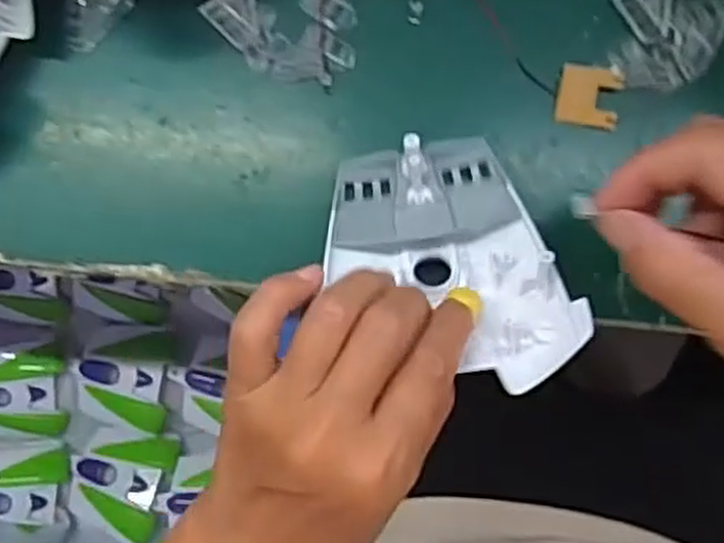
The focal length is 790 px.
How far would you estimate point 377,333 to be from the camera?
0.900 ft

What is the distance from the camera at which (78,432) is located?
0.748 metres

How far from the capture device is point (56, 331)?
2.457ft

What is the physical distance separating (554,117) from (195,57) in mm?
170

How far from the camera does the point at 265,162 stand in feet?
1.186

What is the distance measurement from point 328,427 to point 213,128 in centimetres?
16.3

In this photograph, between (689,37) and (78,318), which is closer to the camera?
(689,37)

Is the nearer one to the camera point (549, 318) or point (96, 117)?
point (549, 318)

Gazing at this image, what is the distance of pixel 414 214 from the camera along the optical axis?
345 mm

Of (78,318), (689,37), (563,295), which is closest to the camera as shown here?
(563,295)

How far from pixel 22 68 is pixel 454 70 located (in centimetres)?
20.7

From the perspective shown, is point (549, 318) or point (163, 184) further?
point (163, 184)

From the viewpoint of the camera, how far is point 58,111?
366 mm

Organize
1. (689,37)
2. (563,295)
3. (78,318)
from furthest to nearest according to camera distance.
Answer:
(78,318) → (689,37) → (563,295)

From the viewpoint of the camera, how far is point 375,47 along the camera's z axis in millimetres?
365

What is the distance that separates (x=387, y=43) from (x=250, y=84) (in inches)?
2.66

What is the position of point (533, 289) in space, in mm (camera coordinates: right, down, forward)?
(67, 6, 321)

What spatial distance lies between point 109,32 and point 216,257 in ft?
0.403

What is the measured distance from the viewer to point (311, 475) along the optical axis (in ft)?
0.876

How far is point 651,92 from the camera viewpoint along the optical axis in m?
0.359

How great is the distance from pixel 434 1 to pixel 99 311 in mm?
489

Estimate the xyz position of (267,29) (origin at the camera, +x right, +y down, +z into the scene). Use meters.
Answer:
(-0.045, -0.115, 0.361)

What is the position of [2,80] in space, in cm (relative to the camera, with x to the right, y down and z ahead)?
(-17.3, -9.2, 36.2)
